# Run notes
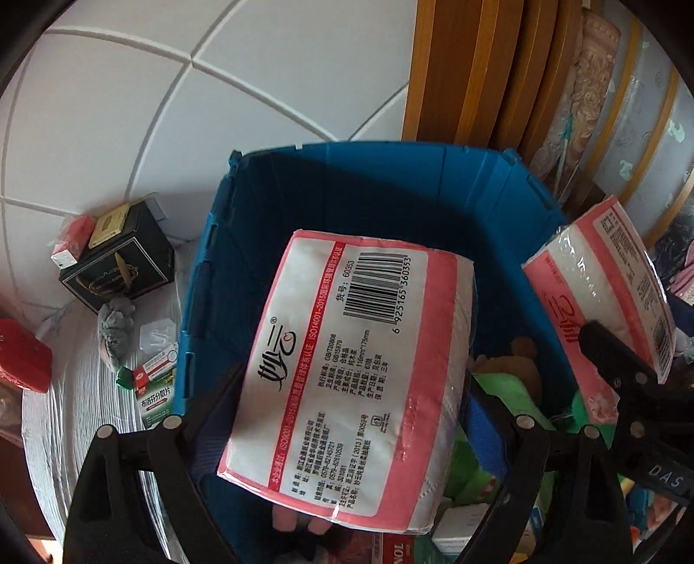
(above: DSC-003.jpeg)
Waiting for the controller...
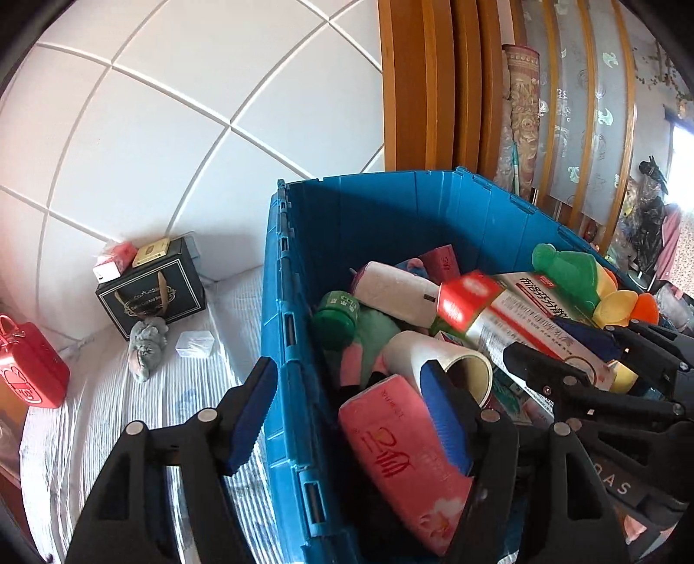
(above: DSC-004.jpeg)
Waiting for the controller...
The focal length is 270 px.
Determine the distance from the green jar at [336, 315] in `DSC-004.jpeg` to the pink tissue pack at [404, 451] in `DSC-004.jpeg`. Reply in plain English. About 13 centimeters apart.
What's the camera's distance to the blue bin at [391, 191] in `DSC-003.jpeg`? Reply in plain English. Approximately 36 centimeters.
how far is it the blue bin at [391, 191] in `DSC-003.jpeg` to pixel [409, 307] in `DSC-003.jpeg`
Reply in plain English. Roughly 31 centimeters in a straight line.
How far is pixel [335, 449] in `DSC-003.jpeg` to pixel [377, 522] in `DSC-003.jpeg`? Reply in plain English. Around 3 centimeters.
